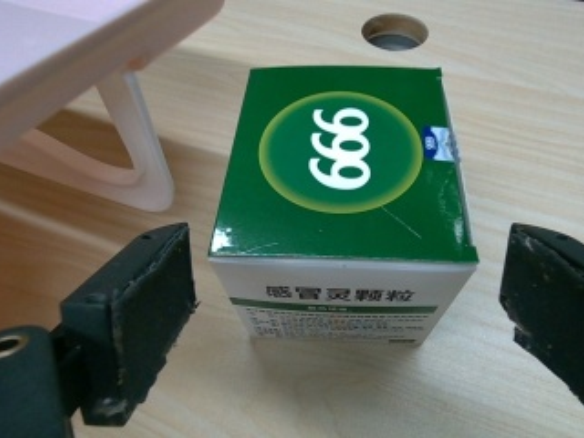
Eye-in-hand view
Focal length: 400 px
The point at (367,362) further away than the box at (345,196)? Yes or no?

yes

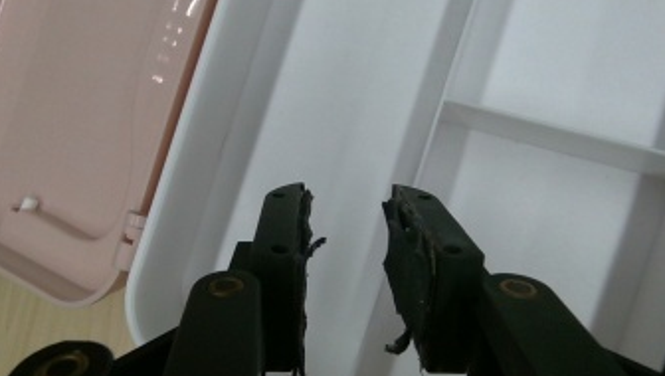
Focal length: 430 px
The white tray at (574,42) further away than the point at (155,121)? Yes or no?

no

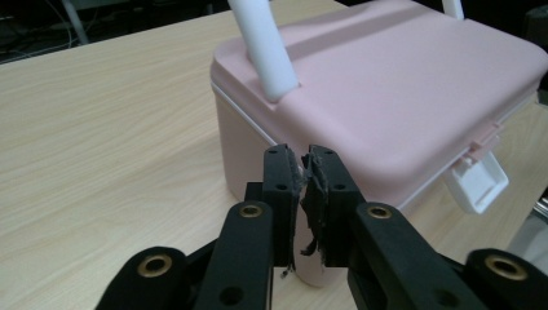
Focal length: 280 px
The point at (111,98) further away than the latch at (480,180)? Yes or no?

yes

